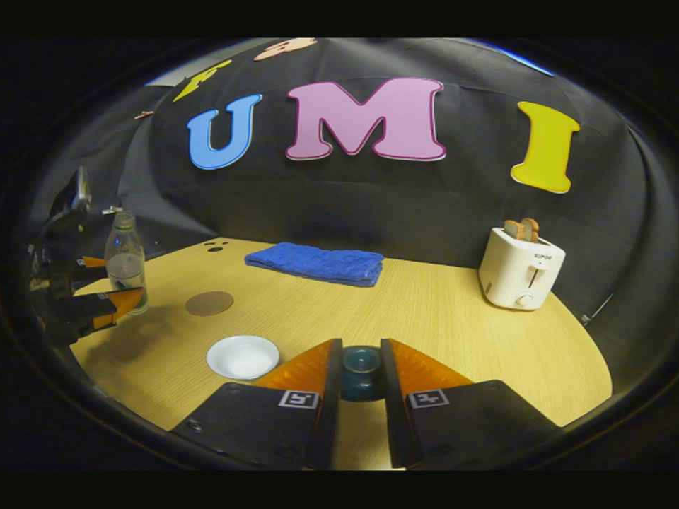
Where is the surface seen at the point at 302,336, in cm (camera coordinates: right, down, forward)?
(-5.6, 13.2, 28.6)

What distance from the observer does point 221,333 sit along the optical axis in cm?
27.0

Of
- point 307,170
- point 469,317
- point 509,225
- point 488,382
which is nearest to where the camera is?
point 488,382

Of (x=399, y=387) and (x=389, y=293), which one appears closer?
(x=399, y=387)

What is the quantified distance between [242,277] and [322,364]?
1.387 feet

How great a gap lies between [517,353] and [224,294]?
1.805ft

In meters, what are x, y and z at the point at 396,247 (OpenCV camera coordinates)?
(0.152, -0.022, 0.563)

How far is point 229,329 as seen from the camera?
0.924 ft

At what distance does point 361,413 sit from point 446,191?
50.0cm

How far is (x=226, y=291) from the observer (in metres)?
0.397

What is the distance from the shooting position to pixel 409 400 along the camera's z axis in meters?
0.059

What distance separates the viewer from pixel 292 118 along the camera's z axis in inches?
16.38

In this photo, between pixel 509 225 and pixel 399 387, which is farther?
pixel 509 225

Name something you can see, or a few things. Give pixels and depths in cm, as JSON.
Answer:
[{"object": "wooden table", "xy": [443, 318], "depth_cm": 31.8}, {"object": "white toaster", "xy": [520, 267], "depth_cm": 27.6}, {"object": "coaster", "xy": [209, 304], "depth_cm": 34.3}, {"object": "dark teal lid", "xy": [361, 370], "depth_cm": 10.7}, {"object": "folded blue towel", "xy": [315, 263], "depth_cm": 52.5}]

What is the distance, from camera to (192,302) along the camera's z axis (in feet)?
1.120

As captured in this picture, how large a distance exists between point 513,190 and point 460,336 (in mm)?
408

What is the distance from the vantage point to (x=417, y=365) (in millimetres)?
95

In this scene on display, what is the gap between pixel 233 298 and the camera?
36.9 centimetres
